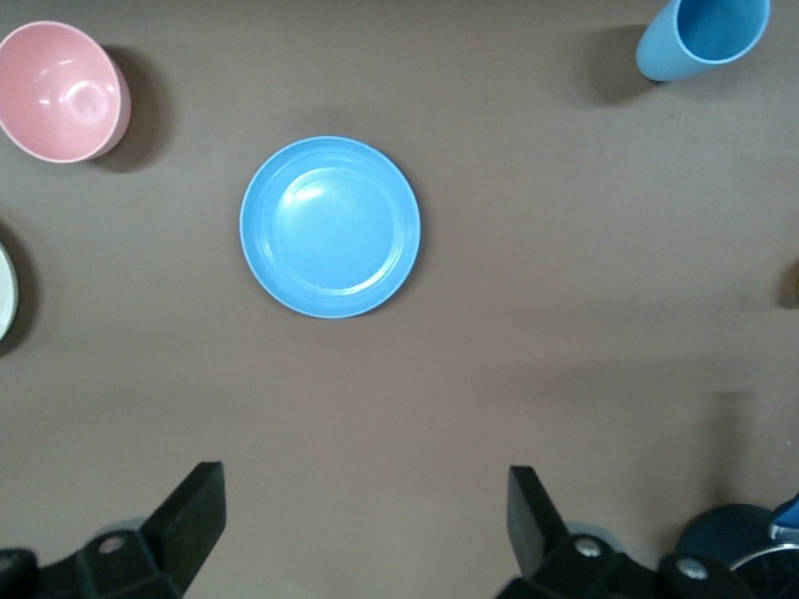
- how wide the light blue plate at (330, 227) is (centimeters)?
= 20.3
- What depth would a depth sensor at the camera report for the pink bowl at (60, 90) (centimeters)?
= 52.4
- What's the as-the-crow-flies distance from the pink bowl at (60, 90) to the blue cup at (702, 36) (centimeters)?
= 67.4
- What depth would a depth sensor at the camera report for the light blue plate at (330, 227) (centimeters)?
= 54.8
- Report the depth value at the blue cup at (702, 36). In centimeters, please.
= 47.4
